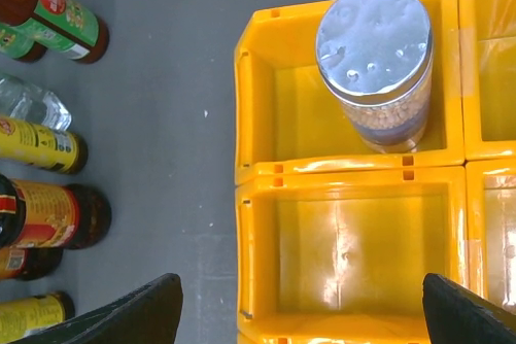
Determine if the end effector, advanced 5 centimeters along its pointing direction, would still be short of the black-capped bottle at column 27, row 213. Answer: Yes.
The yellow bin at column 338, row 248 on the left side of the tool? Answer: No.
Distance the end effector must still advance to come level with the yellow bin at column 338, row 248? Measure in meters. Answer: Estimated 0.128 meters.
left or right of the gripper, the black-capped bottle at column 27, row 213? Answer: Easy: left.
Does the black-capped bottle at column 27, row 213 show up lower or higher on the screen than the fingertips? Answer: In the image, the black-capped bottle at column 27, row 213 appears higher than the fingertips.
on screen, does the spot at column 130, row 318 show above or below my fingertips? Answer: The spot at column 130, row 318 appears below the fingertips in the picture.
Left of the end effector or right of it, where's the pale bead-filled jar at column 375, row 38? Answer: Right.
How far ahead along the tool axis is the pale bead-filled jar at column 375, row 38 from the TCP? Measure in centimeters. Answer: 11.3 centimeters more.
